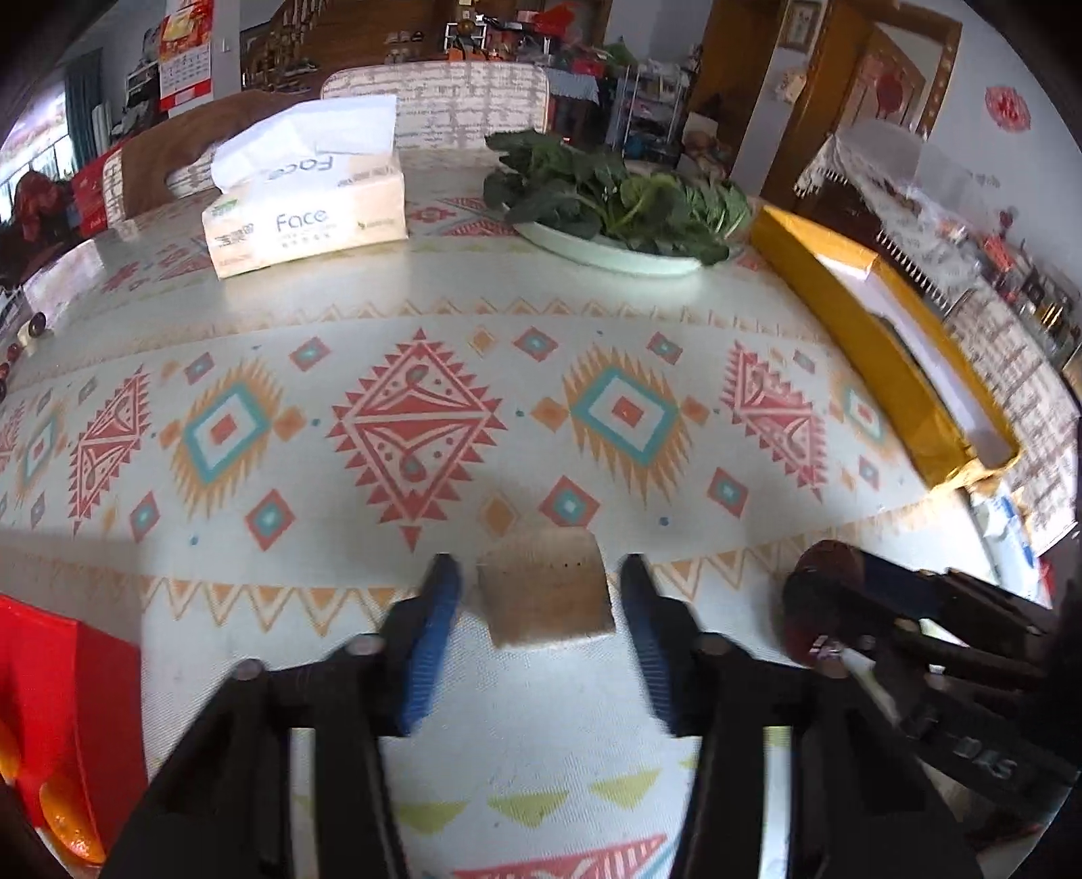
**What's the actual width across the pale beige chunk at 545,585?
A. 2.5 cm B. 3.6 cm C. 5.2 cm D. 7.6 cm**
B

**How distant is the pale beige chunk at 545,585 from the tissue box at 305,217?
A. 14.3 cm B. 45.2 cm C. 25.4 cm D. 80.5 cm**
C

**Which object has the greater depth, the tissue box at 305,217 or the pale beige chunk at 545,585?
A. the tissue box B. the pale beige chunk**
A

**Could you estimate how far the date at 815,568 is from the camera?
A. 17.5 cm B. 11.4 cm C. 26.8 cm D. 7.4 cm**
B

